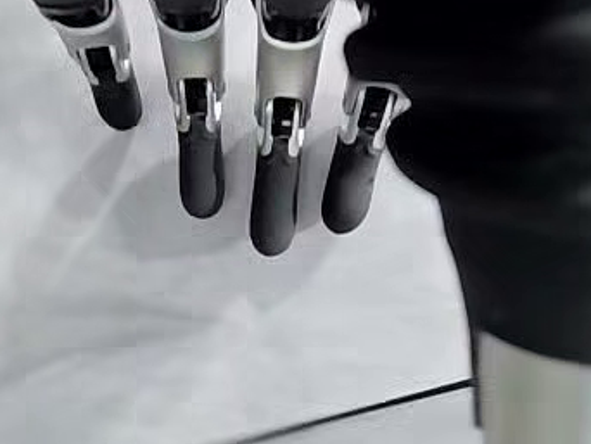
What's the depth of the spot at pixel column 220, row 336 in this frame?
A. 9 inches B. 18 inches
A. 9 inches
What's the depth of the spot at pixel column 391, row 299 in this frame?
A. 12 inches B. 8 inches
B. 8 inches
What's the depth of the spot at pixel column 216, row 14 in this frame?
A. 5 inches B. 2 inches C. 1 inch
A. 5 inches
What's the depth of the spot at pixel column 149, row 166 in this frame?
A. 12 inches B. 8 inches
B. 8 inches
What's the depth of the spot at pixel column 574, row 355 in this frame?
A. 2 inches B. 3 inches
B. 3 inches
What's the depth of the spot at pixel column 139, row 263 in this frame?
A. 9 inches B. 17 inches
A. 9 inches
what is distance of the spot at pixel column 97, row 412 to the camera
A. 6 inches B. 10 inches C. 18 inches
B. 10 inches
